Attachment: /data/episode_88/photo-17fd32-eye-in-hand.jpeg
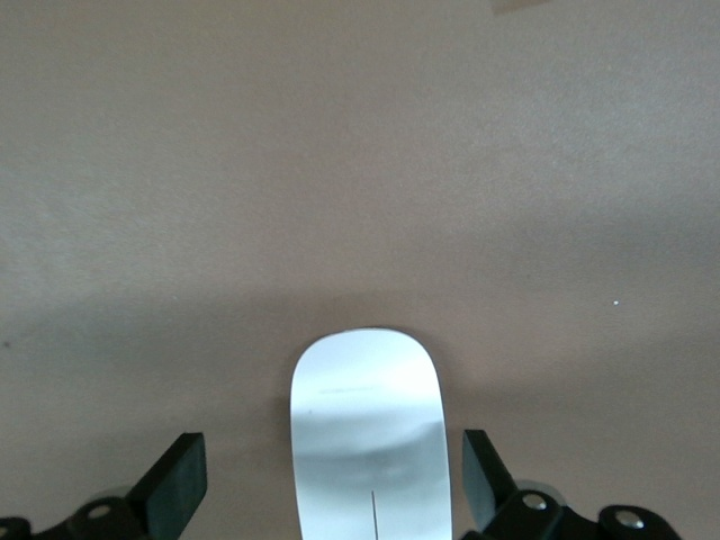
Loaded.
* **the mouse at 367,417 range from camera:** 16.8 cm
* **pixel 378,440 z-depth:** 16.8 cm
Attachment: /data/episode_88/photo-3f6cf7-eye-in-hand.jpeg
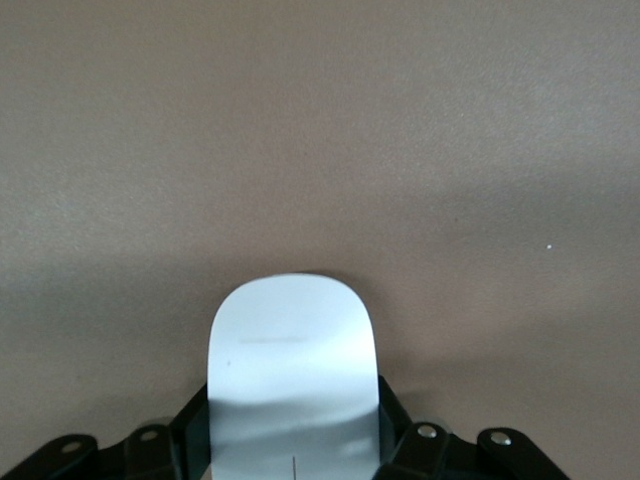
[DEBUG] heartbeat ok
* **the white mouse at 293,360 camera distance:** 14.0 cm
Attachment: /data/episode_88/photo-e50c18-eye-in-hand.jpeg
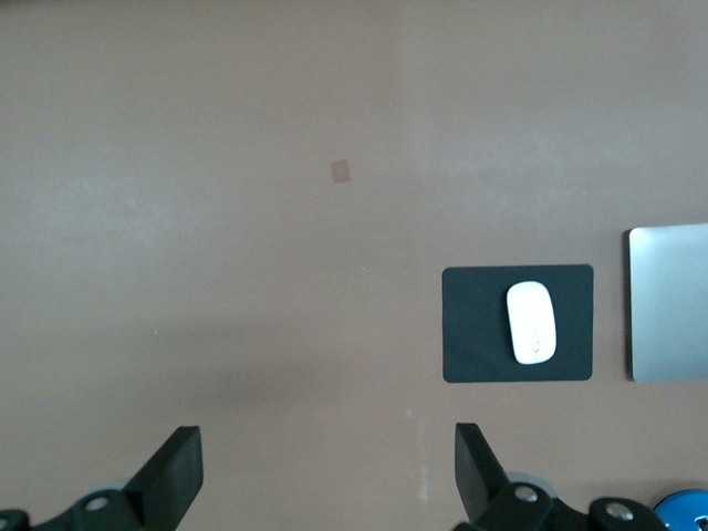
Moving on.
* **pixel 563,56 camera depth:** 55.8 cm
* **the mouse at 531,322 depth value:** 56.9 cm
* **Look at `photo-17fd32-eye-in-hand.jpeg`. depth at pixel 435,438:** 16.9 cm
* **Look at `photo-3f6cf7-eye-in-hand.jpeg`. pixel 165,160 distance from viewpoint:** 14.2 cm
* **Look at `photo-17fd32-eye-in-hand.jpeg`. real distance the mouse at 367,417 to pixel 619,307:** 11.0 cm
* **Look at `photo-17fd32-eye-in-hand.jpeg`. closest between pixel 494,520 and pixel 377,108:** pixel 494,520
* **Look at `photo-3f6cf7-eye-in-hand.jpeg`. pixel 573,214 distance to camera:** 14.5 cm
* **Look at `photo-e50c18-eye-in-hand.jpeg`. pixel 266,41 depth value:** 56.8 cm
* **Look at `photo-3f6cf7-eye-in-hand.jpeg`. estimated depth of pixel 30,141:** 14.2 cm
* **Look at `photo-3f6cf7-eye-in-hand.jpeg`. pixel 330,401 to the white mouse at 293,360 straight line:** 2.0 cm
